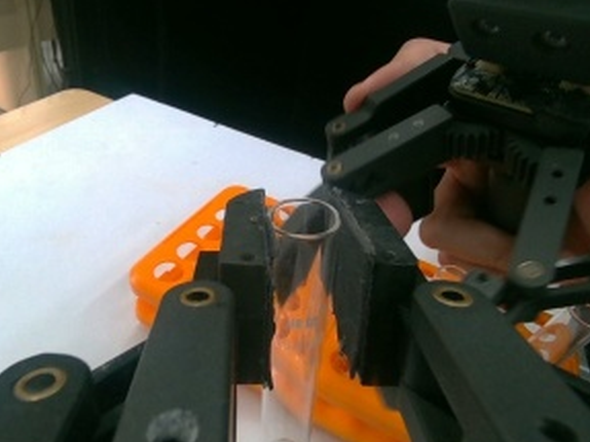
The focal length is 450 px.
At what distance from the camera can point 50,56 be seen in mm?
1598

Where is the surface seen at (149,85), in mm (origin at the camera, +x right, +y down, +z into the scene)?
(-458, -425, 1358)

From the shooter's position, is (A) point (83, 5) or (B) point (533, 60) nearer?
(B) point (533, 60)

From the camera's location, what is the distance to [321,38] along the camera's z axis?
102.1 cm

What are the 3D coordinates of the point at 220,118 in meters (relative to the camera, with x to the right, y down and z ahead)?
(-0.217, -0.298, 1.282)

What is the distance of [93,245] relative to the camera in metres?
0.328

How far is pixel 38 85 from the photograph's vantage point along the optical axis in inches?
63.19

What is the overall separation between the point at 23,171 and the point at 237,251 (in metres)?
0.388

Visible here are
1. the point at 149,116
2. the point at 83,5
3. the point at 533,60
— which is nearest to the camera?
the point at 533,60

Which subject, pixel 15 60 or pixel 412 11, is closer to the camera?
pixel 412 11

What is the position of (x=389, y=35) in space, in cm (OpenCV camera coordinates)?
(19.3, -38.4, 94.7)

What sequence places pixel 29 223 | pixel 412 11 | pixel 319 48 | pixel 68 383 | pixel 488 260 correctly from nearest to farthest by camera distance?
pixel 68 383 → pixel 488 260 → pixel 29 223 → pixel 412 11 → pixel 319 48

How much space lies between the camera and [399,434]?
21.4cm

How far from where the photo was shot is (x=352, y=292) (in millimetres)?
87

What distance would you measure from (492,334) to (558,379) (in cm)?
1.0

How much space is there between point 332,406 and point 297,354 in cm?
15.0

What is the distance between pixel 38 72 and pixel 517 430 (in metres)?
1.918

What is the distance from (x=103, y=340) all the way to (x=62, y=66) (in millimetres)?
1342

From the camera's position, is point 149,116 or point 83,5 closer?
point 149,116

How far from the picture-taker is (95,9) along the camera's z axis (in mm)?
1230

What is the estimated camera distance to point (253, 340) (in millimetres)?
82

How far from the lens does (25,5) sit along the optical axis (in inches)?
58.23

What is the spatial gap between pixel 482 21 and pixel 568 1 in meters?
0.023
